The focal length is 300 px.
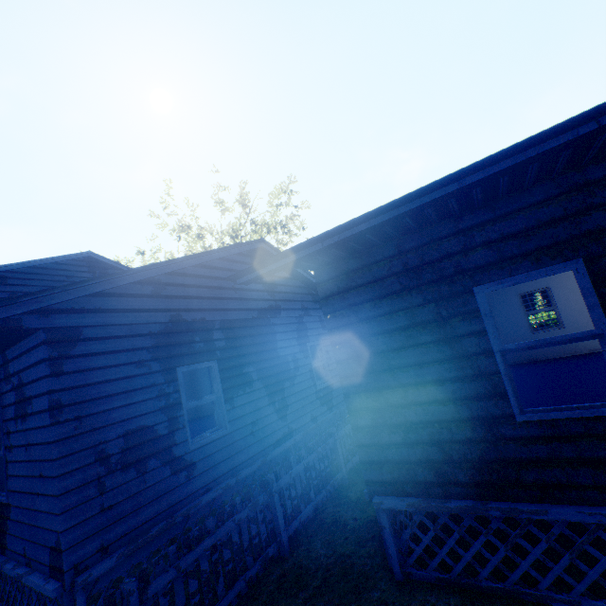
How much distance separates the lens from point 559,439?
3.26 m

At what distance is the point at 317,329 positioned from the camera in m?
11.2

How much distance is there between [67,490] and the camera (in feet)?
13.8

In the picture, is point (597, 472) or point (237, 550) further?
point (237, 550)

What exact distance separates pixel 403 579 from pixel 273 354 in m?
5.56

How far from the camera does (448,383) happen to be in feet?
12.6

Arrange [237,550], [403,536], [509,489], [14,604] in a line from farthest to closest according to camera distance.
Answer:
[14,604]
[237,550]
[403,536]
[509,489]

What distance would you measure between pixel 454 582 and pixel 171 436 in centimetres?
482

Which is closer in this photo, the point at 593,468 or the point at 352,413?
the point at 593,468

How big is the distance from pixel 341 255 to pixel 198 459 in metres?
4.83

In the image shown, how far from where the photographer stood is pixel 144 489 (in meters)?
5.00

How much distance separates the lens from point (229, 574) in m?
4.35

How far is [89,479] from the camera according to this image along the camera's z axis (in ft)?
14.6

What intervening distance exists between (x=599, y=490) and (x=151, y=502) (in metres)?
6.04

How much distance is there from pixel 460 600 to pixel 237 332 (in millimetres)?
6135

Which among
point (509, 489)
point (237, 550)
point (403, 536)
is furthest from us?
point (237, 550)

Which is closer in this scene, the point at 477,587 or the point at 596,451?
the point at 596,451

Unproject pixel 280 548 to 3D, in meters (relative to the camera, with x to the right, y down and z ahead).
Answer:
(-0.38, 4.24, 5.23)

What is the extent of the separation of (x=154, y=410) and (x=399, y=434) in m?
4.23

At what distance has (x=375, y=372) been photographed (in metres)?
4.34

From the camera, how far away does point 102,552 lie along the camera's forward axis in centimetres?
434

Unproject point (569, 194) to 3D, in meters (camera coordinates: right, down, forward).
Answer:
(2.85, -1.16, 3.23)

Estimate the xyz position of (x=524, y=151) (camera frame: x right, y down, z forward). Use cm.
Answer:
(179, -122, 245)
